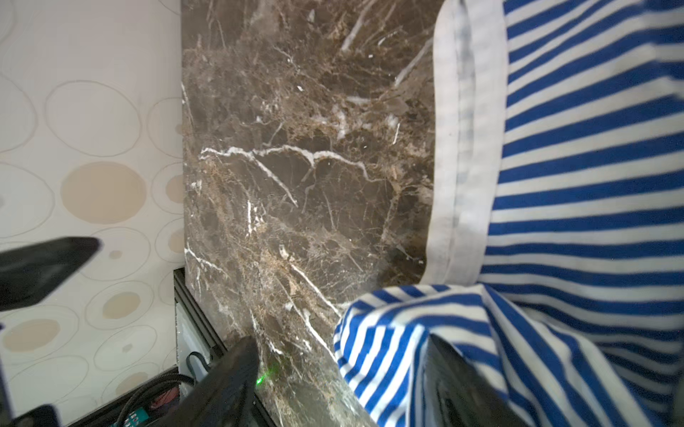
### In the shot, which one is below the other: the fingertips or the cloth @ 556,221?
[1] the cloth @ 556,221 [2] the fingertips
[2] the fingertips

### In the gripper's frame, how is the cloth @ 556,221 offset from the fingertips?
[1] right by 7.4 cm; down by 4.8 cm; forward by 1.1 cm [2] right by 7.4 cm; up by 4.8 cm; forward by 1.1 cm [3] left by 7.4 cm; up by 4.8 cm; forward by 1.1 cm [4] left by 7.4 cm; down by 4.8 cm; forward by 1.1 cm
[2] right by 7.4 cm; up by 4.8 cm; forward by 1.1 cm

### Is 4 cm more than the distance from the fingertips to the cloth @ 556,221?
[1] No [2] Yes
[1] No

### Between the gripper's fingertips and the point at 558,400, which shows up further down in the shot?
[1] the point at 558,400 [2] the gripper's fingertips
[1] the point at 558,400

